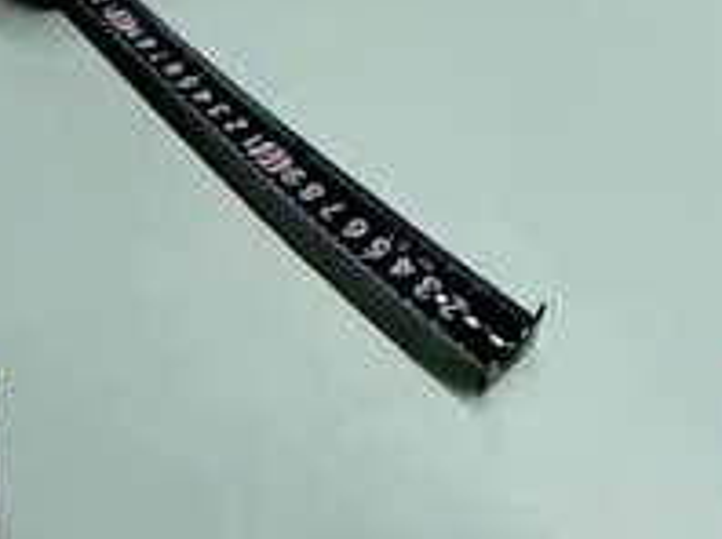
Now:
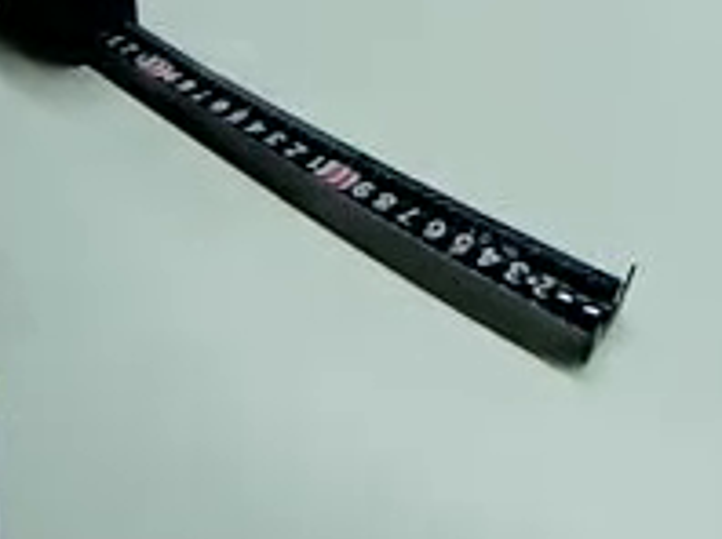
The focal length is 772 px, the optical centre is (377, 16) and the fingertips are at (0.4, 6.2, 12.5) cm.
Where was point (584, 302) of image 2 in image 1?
[490, 331]
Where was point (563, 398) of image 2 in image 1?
[467, 424]
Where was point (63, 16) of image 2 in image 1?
out of view
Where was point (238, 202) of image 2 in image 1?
[178, 171]
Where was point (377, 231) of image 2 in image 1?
[297, 223]
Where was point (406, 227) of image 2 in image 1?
[325, 223]
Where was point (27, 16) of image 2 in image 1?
out of view
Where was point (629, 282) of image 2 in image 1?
[539, 318]
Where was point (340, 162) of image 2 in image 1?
[276, 142]
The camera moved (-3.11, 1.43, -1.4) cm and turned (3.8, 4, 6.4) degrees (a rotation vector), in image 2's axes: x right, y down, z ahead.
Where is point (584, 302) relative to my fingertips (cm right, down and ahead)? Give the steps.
Match in image 1: (490, 331)
Lens distortion: large, but it mostly cancels out here
Without the rotation = (490, 331) rotated by (-3.8, -4, -6.4) degrees = (476, 377)
Disparity in x = 476 - 584 = -108 px
Pixels from centre = 476 - 377 = 99 px
Depth = (focal length · move right - pixels from centre · move ahead) / disparity = (772 · (-3.11) - 99 · (-1.4)) / (-108) = (-2400.92 - (-138.6)) / (-108) = -2262.32 / (-108) = 20.9 cm
Right of the camera ≈ 6.0 cm
Down from the camera ≈ 8.4 cm
From the fingertips = (right, down, depth) - fingertips = (6.0, 8.4, 20.9) - (0.4, 6.2, 12.5) = (5.6, 2.2, 8.4) cm
Between the fingers? no
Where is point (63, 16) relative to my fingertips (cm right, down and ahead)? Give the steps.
Match in image 1: out of view, so can't triangulate
Depth by eye ≈ 31.4 cm
Right of the camera ≈ -13.5 cm
Down from the camera ≈ 0.0 cm
From the fingertips = (right, down, depth) - fingertips = (-13.5, 0.0, 31.4) - (0.4, 6.2, 12.5) = (-13.9, -6.2, 18.9) cm
Between the fingers? no
